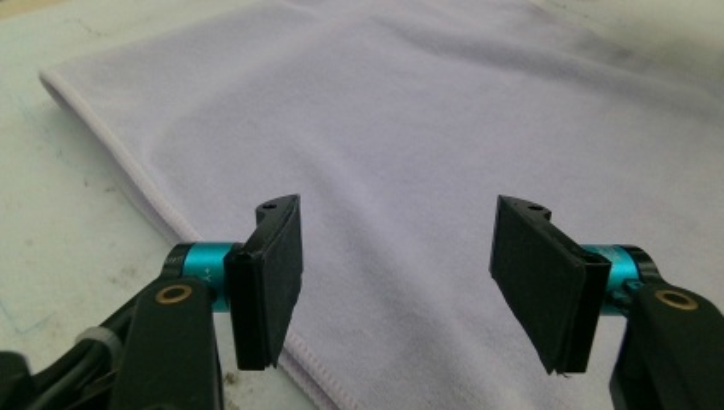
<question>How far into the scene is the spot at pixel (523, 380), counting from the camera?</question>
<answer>I'd estimate 0.155 m.</answer>
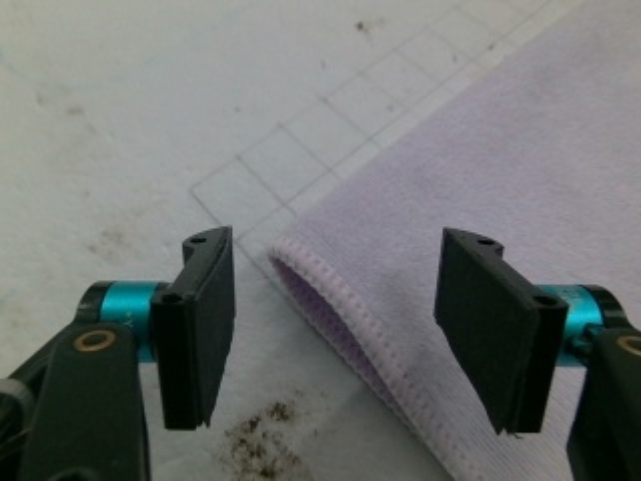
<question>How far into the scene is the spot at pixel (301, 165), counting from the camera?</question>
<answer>I'd estimate 0.144 m.</answer>
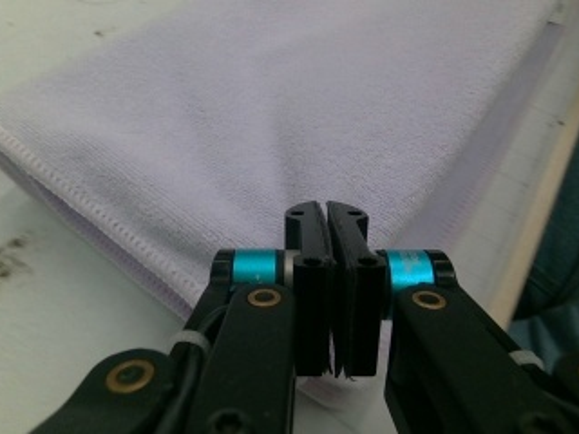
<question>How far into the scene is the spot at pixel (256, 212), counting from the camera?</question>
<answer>I'd estimate 0.140 m.</answer>
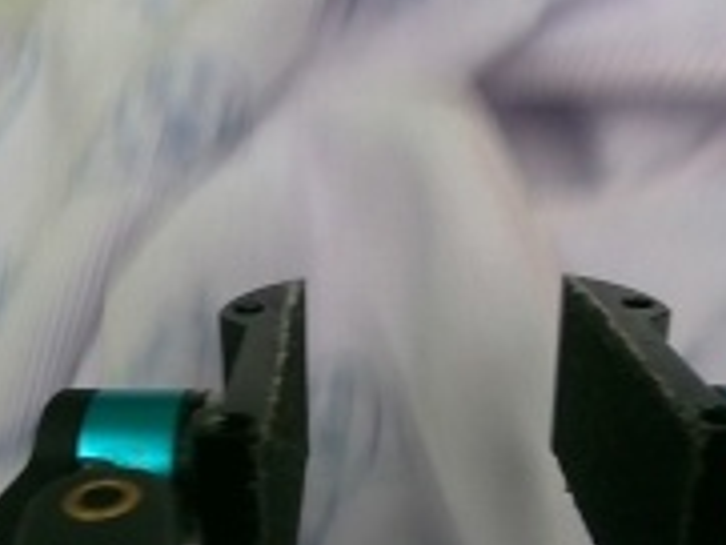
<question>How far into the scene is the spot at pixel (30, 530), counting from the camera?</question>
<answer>I'd estimate 0.063 m.</answer>
